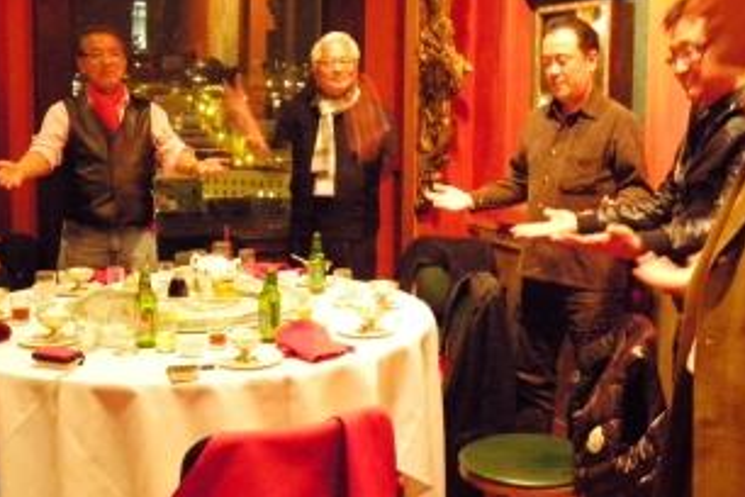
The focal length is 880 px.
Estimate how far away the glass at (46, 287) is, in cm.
304.8
